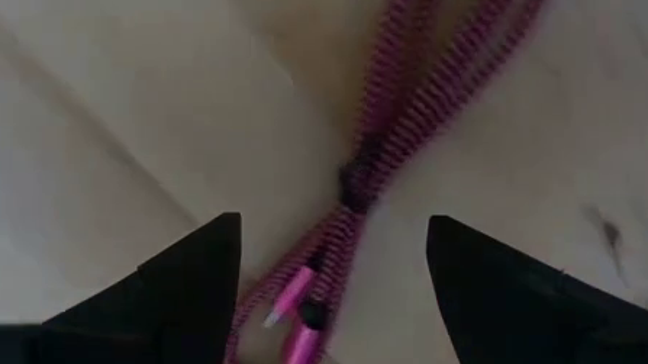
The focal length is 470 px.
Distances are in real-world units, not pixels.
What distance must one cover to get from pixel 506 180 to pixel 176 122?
0.311 feet

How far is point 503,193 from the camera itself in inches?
5.50

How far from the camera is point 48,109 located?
0.120m

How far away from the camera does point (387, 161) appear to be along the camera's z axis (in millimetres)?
130

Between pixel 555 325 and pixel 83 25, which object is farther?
pixel 83 25

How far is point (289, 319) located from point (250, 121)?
0.217ft

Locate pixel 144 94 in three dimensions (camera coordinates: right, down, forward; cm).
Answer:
(-4.7, -2.3, 12.0)

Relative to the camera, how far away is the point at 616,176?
0.140 meters

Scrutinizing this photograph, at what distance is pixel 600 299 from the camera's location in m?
0.072

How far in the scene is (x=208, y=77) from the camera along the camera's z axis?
0.393 ft

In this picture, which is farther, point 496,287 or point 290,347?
point 290,347

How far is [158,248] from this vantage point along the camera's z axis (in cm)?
13.9

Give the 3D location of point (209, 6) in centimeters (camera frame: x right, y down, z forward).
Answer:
(-2.8, -4.3, 11.3)

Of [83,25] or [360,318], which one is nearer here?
[83,25]

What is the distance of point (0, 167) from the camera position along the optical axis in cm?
12.5

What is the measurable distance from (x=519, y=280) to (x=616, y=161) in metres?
0.085

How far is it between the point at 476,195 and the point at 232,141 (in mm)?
72
